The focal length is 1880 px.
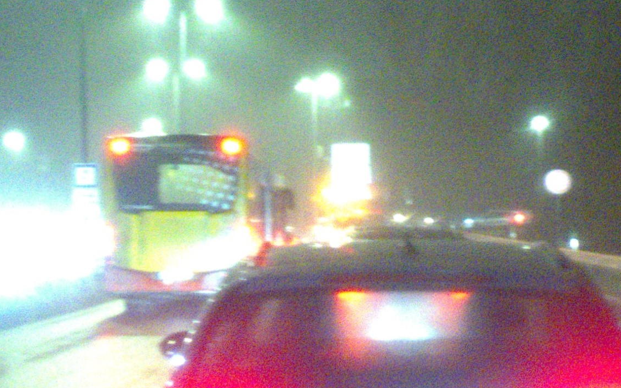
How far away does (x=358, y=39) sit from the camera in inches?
202

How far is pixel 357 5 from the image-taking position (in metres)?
5.15

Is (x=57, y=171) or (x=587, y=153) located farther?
(x=587, y=153)

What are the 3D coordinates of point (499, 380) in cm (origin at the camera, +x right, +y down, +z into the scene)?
(52, 51, 511)

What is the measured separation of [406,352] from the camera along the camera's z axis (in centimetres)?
514

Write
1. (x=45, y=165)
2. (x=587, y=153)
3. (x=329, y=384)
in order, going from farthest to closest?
(x=587, y=153) > (x=45, y=165) > (x=329, y=384)

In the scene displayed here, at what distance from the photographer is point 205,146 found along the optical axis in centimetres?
3149

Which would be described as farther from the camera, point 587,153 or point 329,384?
point 587,153

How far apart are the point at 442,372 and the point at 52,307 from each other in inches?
1153

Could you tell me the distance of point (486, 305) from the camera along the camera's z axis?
5.37 meters

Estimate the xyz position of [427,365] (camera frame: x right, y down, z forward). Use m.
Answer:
(0.32, 0.47, 5.17)

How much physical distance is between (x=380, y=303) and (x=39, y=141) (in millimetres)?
40148

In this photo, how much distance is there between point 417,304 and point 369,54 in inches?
29.0

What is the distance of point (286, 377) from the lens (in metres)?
5.13

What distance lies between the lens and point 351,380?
16.6ft

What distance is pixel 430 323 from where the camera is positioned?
5.22 m

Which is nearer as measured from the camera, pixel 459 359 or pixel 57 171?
pixel 459 359

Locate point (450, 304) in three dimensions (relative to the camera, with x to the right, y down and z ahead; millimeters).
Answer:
(403, 316, 5404)

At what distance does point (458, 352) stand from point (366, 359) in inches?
11.8

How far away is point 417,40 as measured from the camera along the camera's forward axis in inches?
205

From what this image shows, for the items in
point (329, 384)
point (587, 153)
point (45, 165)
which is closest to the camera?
point (329, 384)

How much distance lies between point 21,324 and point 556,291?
936 inches

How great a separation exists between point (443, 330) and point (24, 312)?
27.3m
